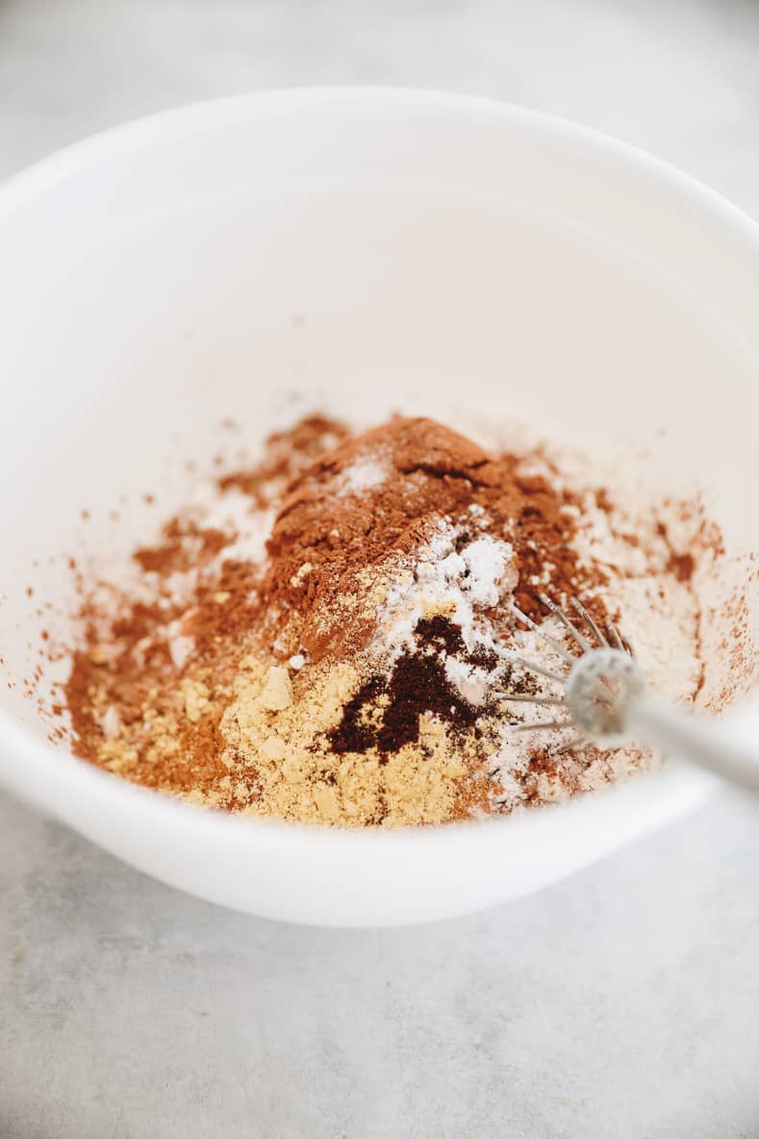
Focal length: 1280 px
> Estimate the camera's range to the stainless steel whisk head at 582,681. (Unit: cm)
around 33.1 centimetres
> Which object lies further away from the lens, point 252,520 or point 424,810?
point 252,520
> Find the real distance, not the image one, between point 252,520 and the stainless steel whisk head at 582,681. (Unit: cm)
around 14.9 centimetres
